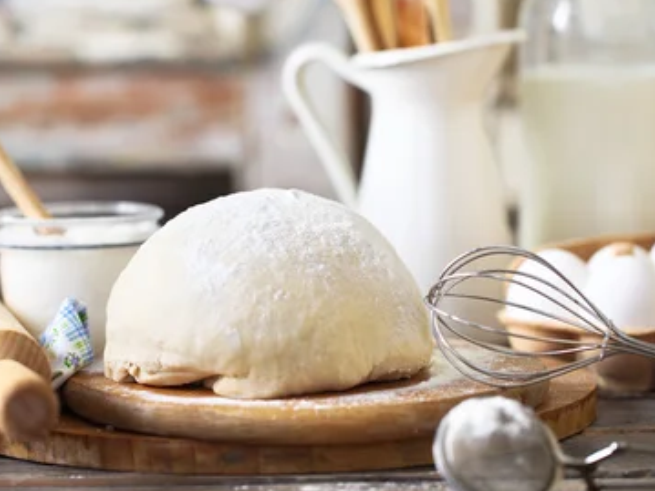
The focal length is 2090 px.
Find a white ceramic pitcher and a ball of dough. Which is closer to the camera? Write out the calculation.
White ceramic pitcher: at (418, 145), depth ~ 127.5 cm
Ball of dough: at (265, 300), depth ~ 103.0 cm
Comparison: 103.0 < 127.5
Closer to the camera: ball of dough
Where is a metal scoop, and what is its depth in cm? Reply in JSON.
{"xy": [528, 455], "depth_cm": 92.1}
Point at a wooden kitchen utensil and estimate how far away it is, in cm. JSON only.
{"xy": [276, 415], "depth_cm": 99.3}
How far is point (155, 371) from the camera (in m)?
1.051
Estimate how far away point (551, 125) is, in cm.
137.2
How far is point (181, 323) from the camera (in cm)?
103.7
